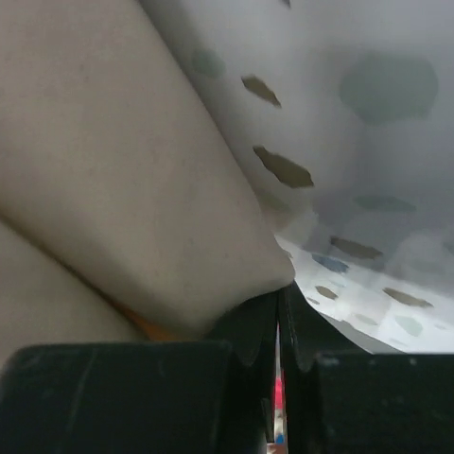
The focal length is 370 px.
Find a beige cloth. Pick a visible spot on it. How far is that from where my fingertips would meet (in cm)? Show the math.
Where the fingertips would meet: pixel (278, 277), depth ≈ 14.9 cm
Beige cloth: pixel (100, 153), depth ≈ 8.0 cm
Forward = object depth - fingertip depth = 8.0 - 14.9 = -6.9 cm
Right of the fingertips ≈ -3.8 cm
Down from the fingertips ≈ -3.5 cm
Straight-line distance = √(forward² + right² + down²) = √((-6.9)² + (-3.8)² + (-3.5)²) = 8.6 cm
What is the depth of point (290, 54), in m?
0.070
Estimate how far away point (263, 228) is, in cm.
11.1
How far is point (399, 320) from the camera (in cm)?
16.3
